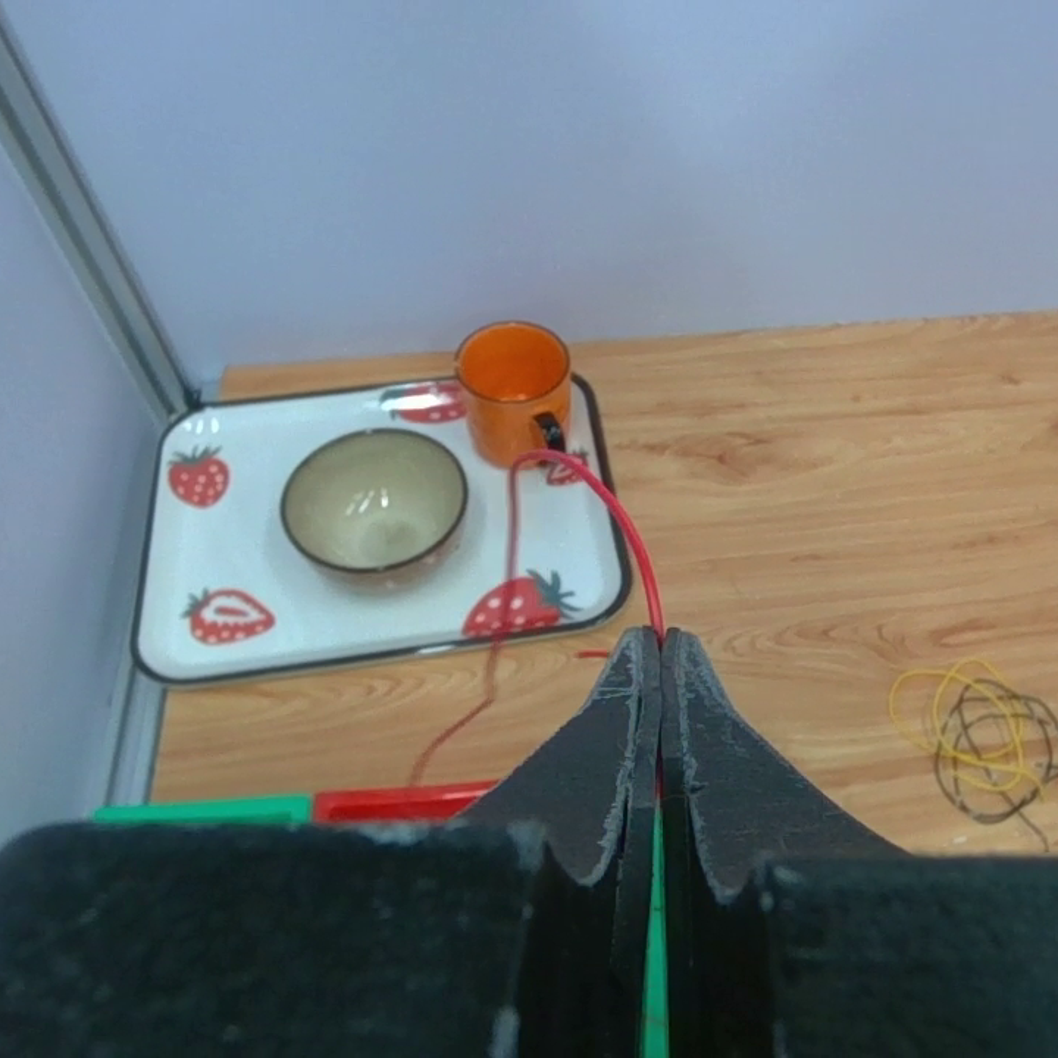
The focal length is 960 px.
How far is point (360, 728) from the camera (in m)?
0.648
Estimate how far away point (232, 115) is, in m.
0.659
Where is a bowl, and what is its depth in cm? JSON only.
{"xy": [376, 494], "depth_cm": 71.5}
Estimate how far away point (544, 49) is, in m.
0.656
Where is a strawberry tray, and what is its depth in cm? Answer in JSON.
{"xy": [252, 614], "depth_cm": 68.9}
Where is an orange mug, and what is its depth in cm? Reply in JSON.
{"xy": [513, 354], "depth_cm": 76.1}
